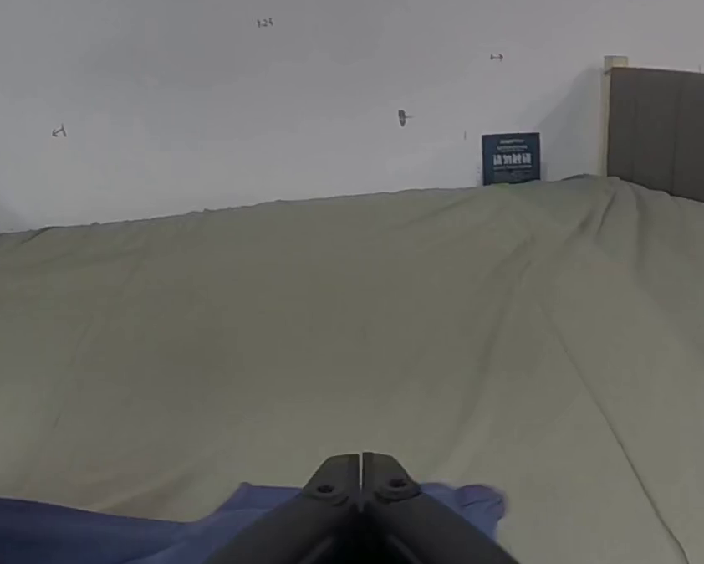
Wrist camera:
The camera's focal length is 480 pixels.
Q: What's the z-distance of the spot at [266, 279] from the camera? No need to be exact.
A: The depth is 75 cm.
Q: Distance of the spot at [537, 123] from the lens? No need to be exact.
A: Its depth is about 125 cm.
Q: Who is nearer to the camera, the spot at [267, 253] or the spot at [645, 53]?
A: The spot at [267, 253].
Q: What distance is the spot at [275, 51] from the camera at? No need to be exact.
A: Estimated at 114 cm.
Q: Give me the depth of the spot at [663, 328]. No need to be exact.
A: Close to 51 cm.
